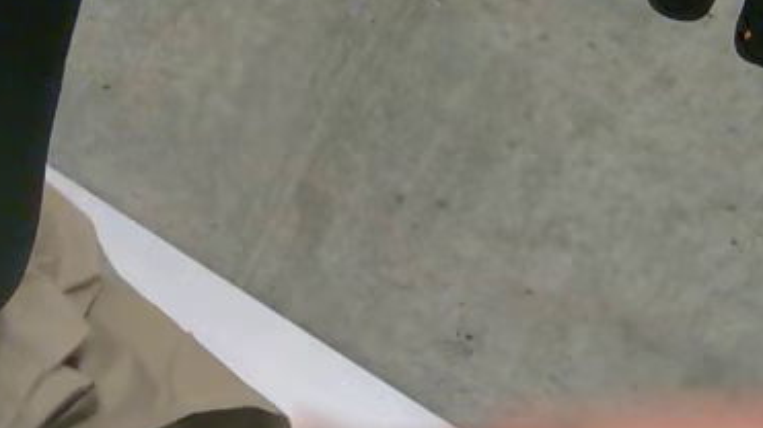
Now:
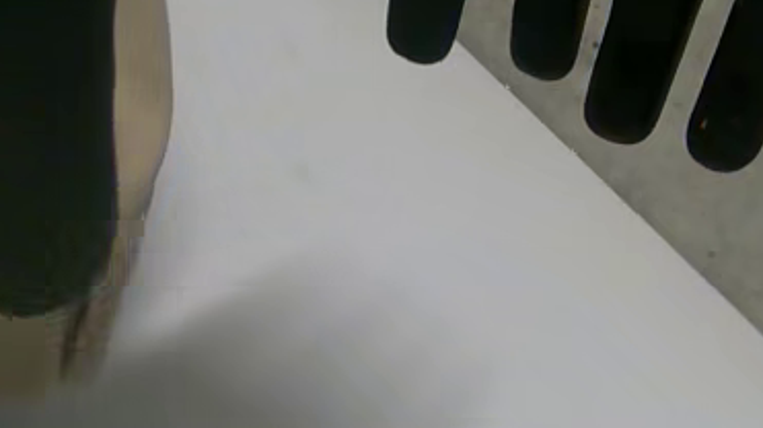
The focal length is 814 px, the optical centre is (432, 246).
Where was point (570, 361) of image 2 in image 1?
out of view
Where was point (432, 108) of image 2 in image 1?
out of view
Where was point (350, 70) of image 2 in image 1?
out of view
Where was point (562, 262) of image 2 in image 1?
out of view
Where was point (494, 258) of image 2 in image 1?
out of view
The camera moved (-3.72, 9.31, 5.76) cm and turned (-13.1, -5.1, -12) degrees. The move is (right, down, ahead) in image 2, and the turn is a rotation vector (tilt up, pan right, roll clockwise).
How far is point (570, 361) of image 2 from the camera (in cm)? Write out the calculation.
In image 1: out of view, so can't triangulate
Depth by eye ≈ 48.4 cm
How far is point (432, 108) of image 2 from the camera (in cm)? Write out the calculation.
In image 1: out of view, so can't triangulate
Depth by eye ≈ 57.8 cm
